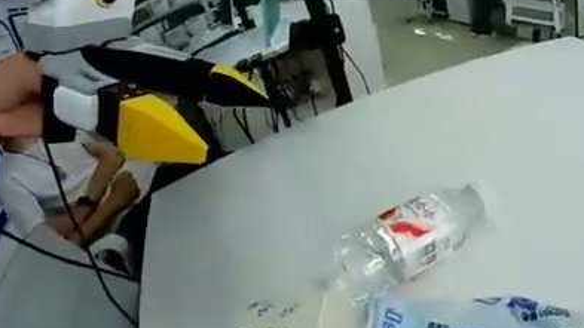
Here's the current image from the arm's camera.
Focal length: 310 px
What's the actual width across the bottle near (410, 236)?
5.6cm.
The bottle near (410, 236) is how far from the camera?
22.9cm.
